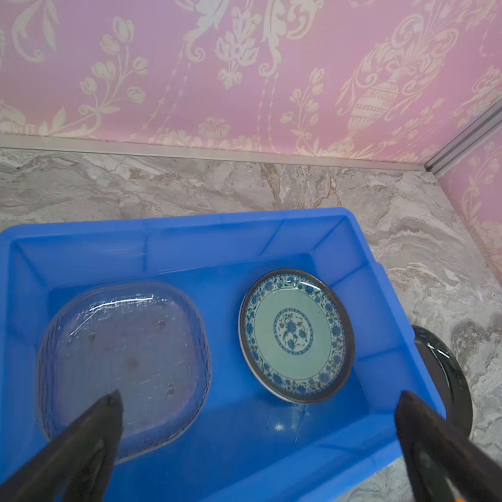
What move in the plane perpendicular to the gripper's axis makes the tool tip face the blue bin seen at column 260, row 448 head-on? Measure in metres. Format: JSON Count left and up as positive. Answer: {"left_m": -0.002, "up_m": -0.218}
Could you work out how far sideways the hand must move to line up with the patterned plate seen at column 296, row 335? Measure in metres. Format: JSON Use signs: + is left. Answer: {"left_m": -0.047}
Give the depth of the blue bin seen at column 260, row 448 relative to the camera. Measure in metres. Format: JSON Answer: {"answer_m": 0.291}
